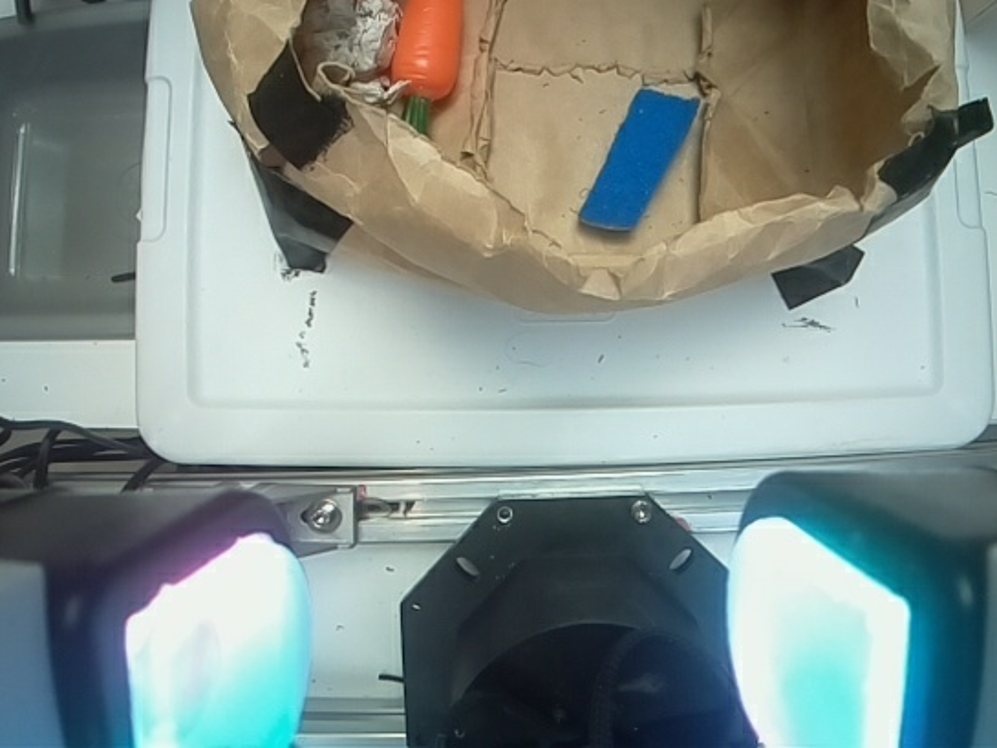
<question>Give a pixel on the carrot, and its distance along the optical axis in centimeters.</question>
<answer>(428,2), 27.1 centimeters</answer>
<question>Can you see the blue sponge?</question>
<answer>Yes.</answer>
